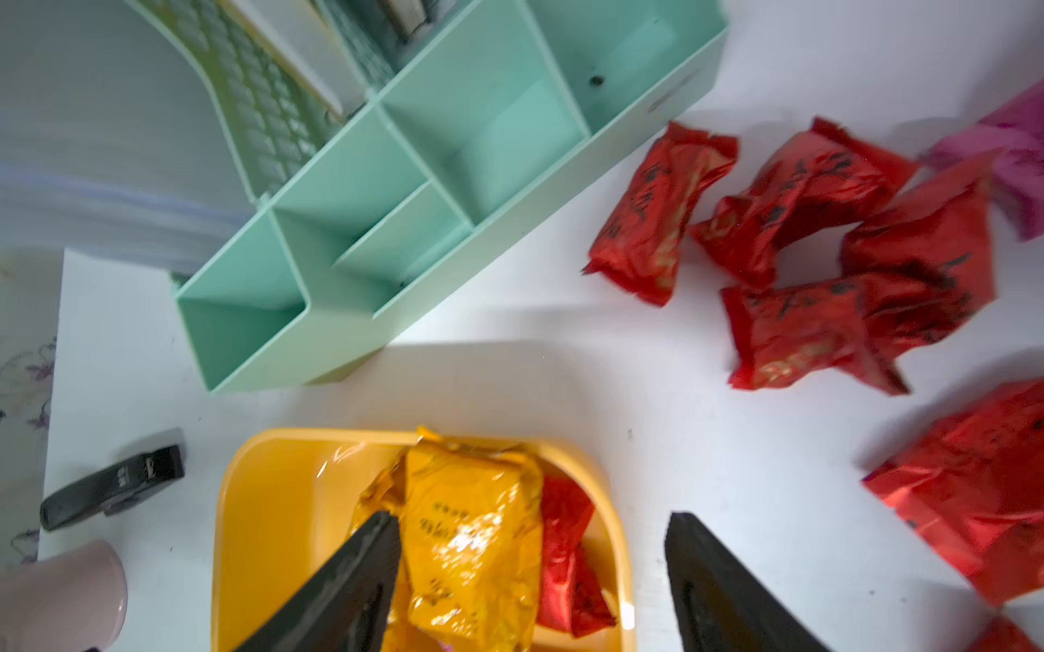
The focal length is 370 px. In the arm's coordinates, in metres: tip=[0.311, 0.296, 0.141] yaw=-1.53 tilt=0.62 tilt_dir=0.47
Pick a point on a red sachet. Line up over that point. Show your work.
Red sachet: pixel (690, 159)
Where the gripper would land: (567, 464)
Offset right in the image ≈ 0.058 m
Offset up in the image ≈ 0.137 m
Image right, in the arm's axes = (cos(yaw), sin(yaw)) = (cos(-1.53), sin(-1.53)) = (0.041, -0.999)
Image up, in the arm's axes = (-sin(yaw), cos(yaw)) = (0.999, 0.041)
Move = offset right · image right + offset up · image up = 0.058 · (0.041, -0.999) + 0.137 · (0.999, 0.041) = (0.139, -0.052) m
Target = tip + move = (0.311, 0.296) + (0.139, -0.052) = (0.450, 0.244) m
Length of the move = √(0.139² + (-0.052)²) = 0.148 m
Lined up already (within 0.02 m)? 0.148 ≥ 0.02, so no
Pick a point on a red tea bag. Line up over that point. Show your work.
Red tea bag: pixel (828, 180)
Where the gripper would land: (567, 464)
Offset right in the image ≈ 0.111 m
Offset up in the image ≈ 0.116 m
Image right, in the arm's axes = (cos(yaw), sin(yaw)) = (cos(-1.53), sin(-1.53)) = (0.041, -0.999)
Image up, in the arm's axes = (-sin(yaw), cos(yaw)) = (0.999, 0.041)
Move = offset right · image right + offset up · image up = 0.111 · (0.041, -0.999) + 0.116 · (0.999, 0.041) = (0.120, -0.106) m
Target = tip + move = (0.311, 0.296) + (0.120, -0.106) = (0.431, 0.190) m
Length of the move = √(0.120² + (-0.106)²) = 0.160 m
Lined up already (within 0.02 m)? 0.160 ≥ 0.02, so no
